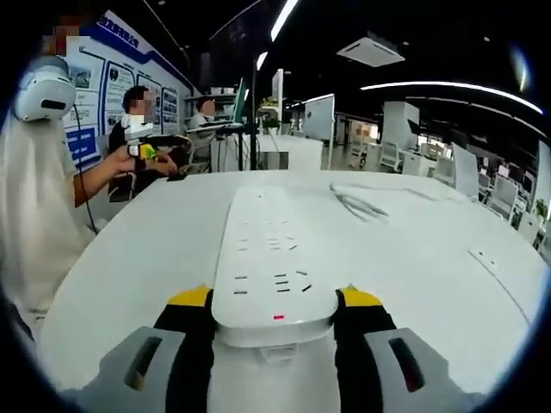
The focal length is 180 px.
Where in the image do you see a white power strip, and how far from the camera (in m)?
[274,258], 0.118 m

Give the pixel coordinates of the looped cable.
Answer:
(357, 206)

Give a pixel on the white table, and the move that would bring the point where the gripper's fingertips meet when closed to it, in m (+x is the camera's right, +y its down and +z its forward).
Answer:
(414,258), offset (0.162, 0.006, 0.043)

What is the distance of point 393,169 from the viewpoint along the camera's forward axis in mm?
3062

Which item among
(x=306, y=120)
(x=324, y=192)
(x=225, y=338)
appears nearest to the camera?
(x=225, y=338)

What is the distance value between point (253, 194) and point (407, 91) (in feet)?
20.109

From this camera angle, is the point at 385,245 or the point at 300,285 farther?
the point at 385,245

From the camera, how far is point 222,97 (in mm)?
3854

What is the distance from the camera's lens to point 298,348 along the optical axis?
0.092 meters

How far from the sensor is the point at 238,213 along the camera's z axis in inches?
7.18

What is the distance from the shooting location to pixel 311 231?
229 mm

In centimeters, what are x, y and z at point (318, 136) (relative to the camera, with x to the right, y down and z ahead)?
(61.3, -103.7, 238.8)

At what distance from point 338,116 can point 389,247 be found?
590.9cm

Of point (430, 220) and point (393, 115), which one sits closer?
point (430, 220)

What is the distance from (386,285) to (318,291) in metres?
0.100

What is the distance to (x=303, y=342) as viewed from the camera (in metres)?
0.097

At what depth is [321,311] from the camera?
0.261 ft

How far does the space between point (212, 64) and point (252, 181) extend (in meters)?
1.122

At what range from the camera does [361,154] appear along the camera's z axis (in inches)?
162.10

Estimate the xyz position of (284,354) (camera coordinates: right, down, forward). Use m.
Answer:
(0.006, 0.086, 0.081)
